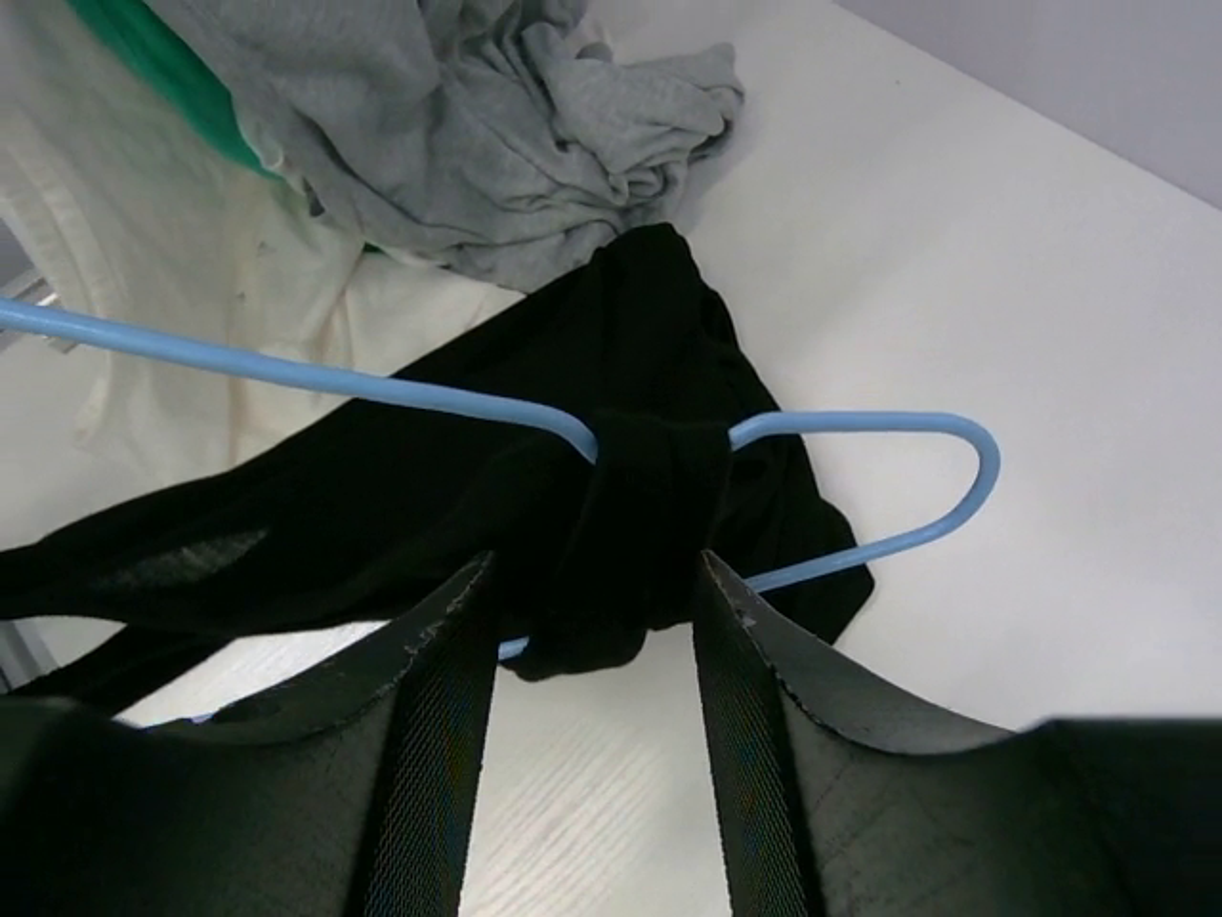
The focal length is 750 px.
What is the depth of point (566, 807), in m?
0.375
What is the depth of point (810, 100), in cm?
54.0
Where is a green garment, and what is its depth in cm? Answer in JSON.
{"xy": [128, 33], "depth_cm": 28.5}
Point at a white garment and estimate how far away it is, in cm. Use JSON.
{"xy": [155, 234], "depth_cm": 35.1}
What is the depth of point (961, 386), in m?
0.441
